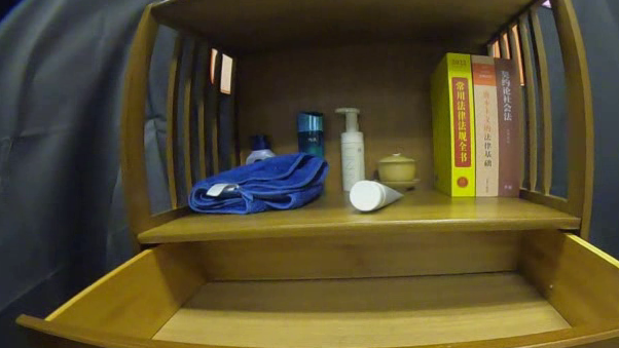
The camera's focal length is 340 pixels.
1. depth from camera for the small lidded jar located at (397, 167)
58.8cm
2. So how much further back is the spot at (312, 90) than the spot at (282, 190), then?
23.4cm
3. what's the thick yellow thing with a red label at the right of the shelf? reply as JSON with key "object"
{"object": "book"}
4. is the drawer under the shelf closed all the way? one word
Open
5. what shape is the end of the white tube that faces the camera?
It's round.
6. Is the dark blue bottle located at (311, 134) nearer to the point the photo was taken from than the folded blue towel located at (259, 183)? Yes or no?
No
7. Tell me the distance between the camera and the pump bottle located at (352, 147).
64.0cm
